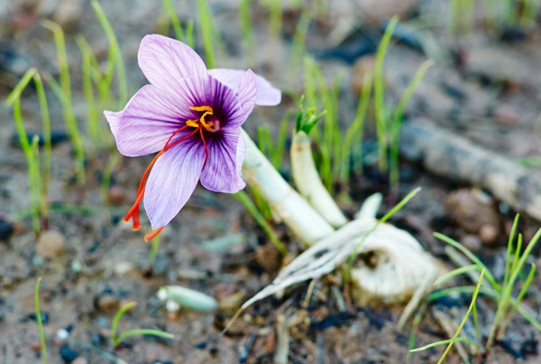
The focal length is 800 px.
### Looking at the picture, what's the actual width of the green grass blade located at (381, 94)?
0.3 centimetres

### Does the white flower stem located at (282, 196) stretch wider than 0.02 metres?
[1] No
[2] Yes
[1]

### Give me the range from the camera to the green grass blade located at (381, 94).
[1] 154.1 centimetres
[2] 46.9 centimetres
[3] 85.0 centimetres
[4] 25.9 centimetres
[4]

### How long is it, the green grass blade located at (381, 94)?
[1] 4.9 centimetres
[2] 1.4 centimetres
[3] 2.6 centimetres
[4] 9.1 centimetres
[1]

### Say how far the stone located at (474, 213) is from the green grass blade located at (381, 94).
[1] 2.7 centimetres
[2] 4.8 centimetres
[2]

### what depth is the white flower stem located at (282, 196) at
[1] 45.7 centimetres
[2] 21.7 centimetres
[2]

